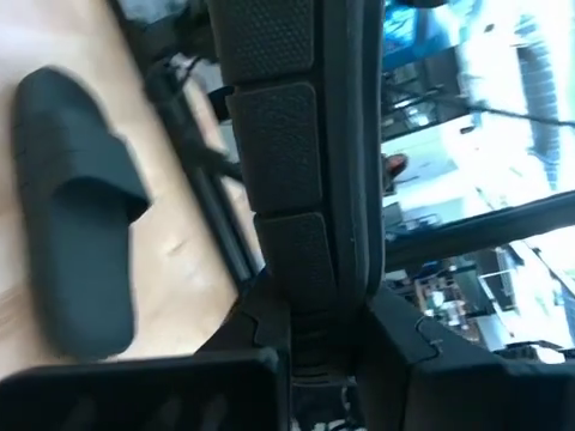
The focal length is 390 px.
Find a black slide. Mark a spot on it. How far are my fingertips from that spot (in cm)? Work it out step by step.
Where the fingertips would meet: pixel (328, 286), depth ≈ 11.0 cm
Black slide: pixel (80, 187), depth ≈ 29.0 cm
Forward = object depth - fingertip depth = 29.0 - 11.0 = 18.0 cm
Right of the fingertips ≈ -17.0 cm
Down from the fingertips ≈ -4.3 cm
Total distance = √(forward² + right² + down²) = √(18.0² + (-17.0)² + (-4.3)²) = 25.1 cm
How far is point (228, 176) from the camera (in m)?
0.534
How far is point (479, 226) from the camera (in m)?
0.500
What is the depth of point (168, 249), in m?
0.455
